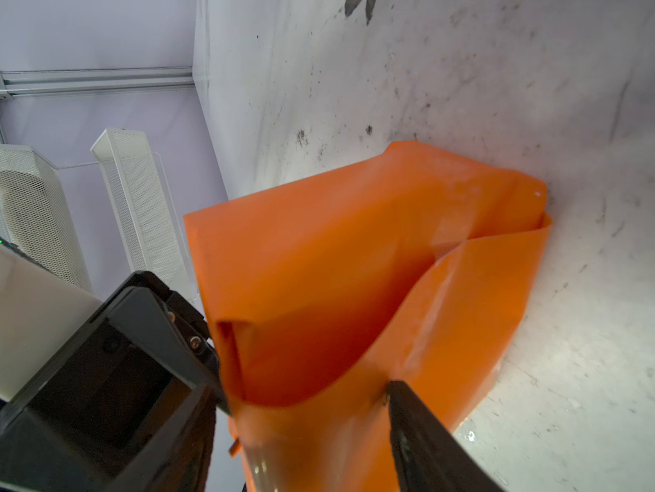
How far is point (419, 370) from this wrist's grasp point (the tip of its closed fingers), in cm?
4.6

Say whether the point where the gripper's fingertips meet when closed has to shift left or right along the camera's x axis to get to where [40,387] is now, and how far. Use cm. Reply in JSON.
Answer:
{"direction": "left", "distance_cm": 10.8}

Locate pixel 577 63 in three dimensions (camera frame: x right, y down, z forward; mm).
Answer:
(86, -60, 105)

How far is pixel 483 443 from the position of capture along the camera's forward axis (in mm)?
189

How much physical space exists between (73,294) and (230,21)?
361 millimetres

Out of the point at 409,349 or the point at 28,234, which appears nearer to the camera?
the point at 409,349

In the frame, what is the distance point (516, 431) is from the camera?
167 mm

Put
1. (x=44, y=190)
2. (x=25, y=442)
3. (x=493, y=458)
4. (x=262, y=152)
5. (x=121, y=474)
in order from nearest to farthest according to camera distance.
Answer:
(x=121, y=474) < (x=25, y=442) < (x=493, y=458) < (x=262, y=152) < (x=44, y=190)

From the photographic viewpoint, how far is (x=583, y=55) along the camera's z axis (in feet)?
0.338

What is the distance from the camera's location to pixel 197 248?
94 mm

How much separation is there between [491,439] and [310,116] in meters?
0.257

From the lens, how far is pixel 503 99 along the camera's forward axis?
12.5cm

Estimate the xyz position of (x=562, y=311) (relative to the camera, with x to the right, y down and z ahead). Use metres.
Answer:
(0.100, 0.026, 0.132)

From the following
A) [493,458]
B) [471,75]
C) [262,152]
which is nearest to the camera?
[471,75]

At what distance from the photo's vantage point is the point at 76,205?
0.502 metres

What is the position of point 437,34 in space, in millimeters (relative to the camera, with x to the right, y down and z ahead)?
(53, -97, 140)

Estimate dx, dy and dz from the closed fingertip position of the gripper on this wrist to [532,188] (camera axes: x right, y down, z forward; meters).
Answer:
(0.092, -0.069, 0.024)

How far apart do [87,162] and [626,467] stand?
78.0 centimetres

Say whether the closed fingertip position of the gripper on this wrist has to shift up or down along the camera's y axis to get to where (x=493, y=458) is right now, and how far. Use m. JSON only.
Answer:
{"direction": "down", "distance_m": 0.074}

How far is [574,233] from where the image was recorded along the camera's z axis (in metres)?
0.120

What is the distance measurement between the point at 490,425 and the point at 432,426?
0.138 metres

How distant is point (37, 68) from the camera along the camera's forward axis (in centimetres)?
46.5

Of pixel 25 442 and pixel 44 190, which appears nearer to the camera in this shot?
pixel 25 442

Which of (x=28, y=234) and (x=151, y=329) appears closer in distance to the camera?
(x=151, y=329)

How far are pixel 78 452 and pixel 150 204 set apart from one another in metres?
0.461

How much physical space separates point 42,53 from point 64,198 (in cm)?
24.9

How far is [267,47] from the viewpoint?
0.279 metres
